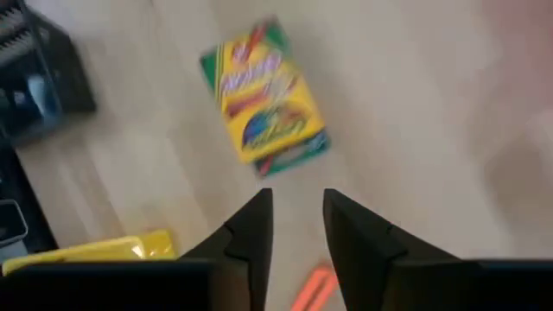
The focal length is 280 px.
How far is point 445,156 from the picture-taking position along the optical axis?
0.219 m

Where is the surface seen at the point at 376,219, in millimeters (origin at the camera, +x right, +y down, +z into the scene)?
(28, 18, 78)

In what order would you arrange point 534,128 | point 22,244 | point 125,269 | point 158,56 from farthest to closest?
point 22,244, point 158,56, point 534,128, point 125,269

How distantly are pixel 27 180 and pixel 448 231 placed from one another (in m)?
0.432

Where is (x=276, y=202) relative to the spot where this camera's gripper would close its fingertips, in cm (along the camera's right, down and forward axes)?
(-1.0, 2.5, 14.2)

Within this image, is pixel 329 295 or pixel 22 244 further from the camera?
pixel 22 244

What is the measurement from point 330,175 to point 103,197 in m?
0.233

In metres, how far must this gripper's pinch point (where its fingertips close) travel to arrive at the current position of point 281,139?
0.112

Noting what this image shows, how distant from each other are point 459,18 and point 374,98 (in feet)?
0.272

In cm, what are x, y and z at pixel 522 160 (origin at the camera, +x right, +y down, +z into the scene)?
(18.5, 0.5, 20.8)

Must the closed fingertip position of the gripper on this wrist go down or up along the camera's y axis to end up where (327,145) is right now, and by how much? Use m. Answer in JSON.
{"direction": "up", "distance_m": 0.026}

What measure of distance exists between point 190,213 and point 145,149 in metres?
0.077

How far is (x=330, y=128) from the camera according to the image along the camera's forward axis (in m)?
0.236

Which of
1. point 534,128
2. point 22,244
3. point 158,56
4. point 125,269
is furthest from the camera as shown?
point 22,244

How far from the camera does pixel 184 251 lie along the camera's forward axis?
0.275m

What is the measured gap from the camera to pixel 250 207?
8.6 centimetres

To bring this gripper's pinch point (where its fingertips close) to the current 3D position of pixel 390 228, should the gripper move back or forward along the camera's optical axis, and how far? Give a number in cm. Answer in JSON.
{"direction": "back", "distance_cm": 3.7}

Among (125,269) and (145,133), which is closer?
(125,269)

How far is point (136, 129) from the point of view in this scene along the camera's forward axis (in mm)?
275

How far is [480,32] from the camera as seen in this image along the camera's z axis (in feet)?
0.680

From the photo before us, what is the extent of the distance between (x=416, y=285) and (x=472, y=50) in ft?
0.741

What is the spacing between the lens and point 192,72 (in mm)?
258

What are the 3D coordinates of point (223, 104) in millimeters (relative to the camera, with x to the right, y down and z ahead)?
(-42, -39, 225)

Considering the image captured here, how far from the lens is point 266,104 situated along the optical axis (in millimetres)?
217

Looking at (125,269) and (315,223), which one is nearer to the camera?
(125,269)

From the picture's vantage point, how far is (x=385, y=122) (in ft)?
0.743

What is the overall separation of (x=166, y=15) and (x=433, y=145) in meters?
0.259
